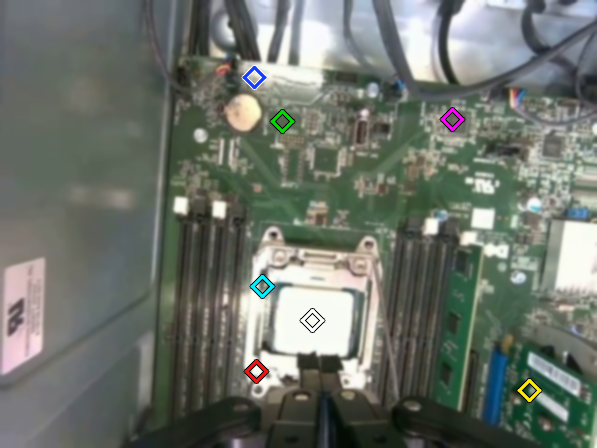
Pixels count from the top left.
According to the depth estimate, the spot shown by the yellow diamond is 7.6 inches from the camera.
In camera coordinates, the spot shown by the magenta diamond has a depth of 8.5 inches.
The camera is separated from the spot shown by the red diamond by 8.7 inches.
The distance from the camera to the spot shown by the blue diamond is 8.3 inches.
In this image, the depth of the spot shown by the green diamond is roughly 8.4 inches.
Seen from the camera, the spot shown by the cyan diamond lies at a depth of 8.5 inches.
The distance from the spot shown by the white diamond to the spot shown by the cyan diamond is 1.4 inches.
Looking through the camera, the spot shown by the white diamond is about 8.4 inches away.
